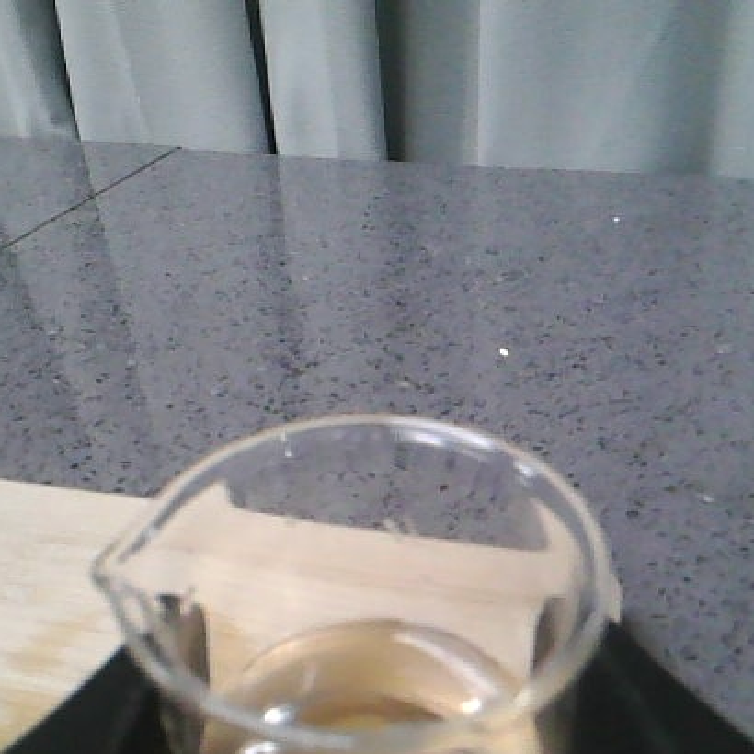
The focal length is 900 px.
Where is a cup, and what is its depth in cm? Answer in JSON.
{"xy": [365, 602], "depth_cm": 14.1}
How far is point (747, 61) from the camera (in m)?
0.409
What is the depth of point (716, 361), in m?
0.277
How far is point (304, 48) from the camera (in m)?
0.455
